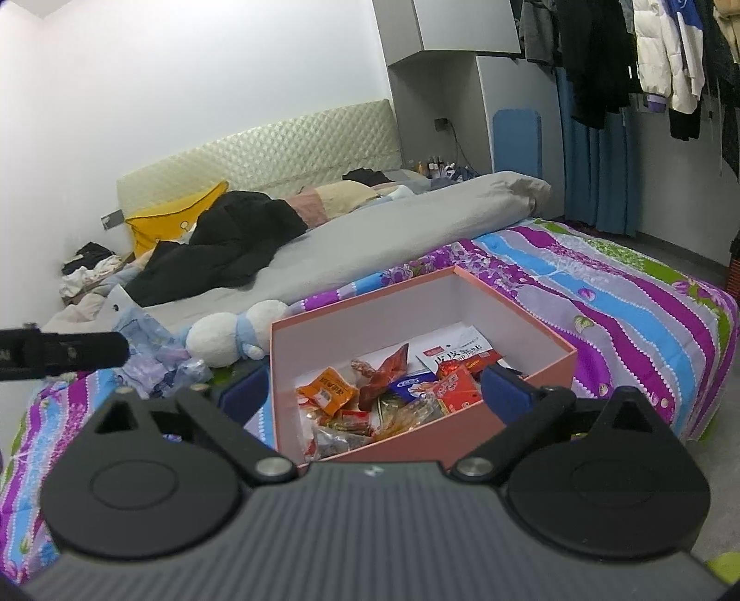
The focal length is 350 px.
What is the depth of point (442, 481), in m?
0.052
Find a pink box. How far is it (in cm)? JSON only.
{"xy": [353, 328], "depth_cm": 59.1}
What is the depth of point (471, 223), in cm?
97.6
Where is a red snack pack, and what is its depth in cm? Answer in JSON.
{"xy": [456, 393], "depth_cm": 40.8}
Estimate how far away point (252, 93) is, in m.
1.790
